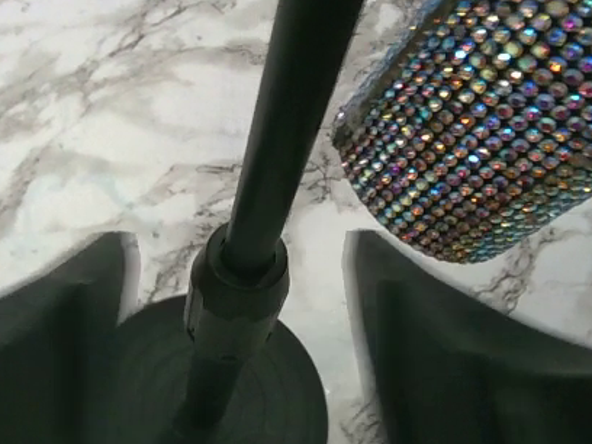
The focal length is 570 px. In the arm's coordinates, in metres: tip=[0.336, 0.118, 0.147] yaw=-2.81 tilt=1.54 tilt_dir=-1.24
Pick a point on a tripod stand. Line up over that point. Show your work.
Tripod stand: pixel (206, 420)
Where the gripper would land: (222, 391)
Offset right in the image ≈ -0.006 m
Offset up in the image ≈ -0.015 m
Image right, in the arm's axes = (cos(yaw), sin(yaw)) = (cos(-2.81), sin(-2.81)) = (-0.946, -0.326)
Image up, in the arm's axes = (-sin(yaw), cos(yaw)) = (0.326, -0.946)
Move = offset right * image right + offset up * image up = -0.006 * (-0.946, -0.326) + (-0.015) * (0.326, -0.946) = (0.001, 0.016) m
Target = tip + move = (0.336, 0.118) + (0.001, 0.016) = (0.337, 0.134) m
Length of the move = sqrt(0.001^2 + 0.016^2) = 0.016 m
Lined up to begin with (within 0.02 m)? 0.016 < 0.02, so yes
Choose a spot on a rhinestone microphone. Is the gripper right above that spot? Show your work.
Rhinestone microphone: pixel (560, 60)
Where the gripper would land: (222, 391)
Offset right in the image ≈ 0.030 m
Offset up in the image ≈ -0.029 m (measured parallel to the ground, though from here the point appears above the landing spot)
Image right, in the arm's axes = (cos(yaw), sin(yaw)) = (cos(-2.81), sin(-2.81)) = (-0.946, -0.326)
Image up, in the arm's axes = (-sin(yaw), cos(yaw)) = (0.326, -0.946)
Move = offset right * image right + offset up * image up = 0.030 * (-0.946, -0.326) + (-0.029) * (0.326, -0.946) = (-0.038, 0.018) m
Target = tip + move = (0.336, 0.118) + (-0.038, 0.018) = (0.298, 0.136) m
Length of the move = sqrt((-0.038)^2 + 0.018^2) = 0.042 m
Lined up (within 0.02 m)? 0.042 >= 0.02, so no
